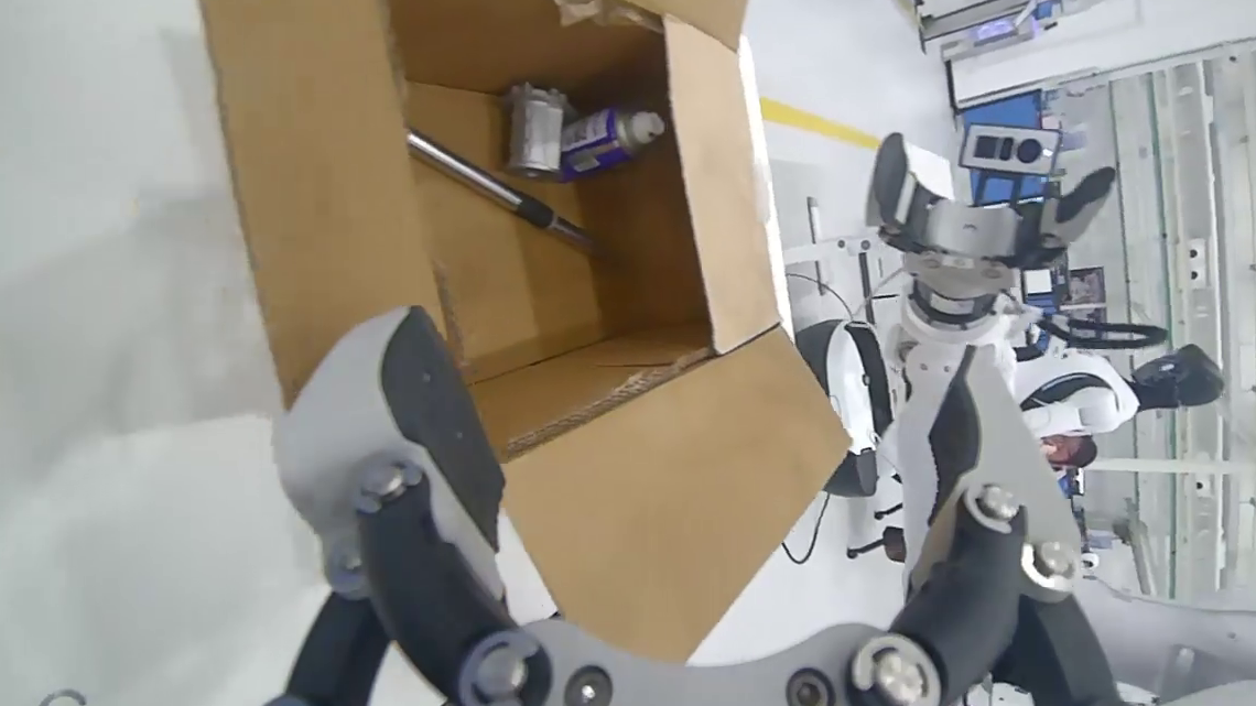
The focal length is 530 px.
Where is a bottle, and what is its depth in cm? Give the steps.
Position in the image: (603, 139)
Endpoints: (598, 111), (618, 163)
Size in the image = sqrt((618 - 598)**2 + (163 - 111)**2) = 56 px
Actual size ~ 4.2 cm
Depth = focal length * actual size / size in the image = 530 * 4.2 / 56 = 39.8 cm
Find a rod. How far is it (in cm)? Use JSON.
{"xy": [534, 212], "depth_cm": 42.6}
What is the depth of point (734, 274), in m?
0.40
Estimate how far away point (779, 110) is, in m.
2.45
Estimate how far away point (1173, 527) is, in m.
5.26
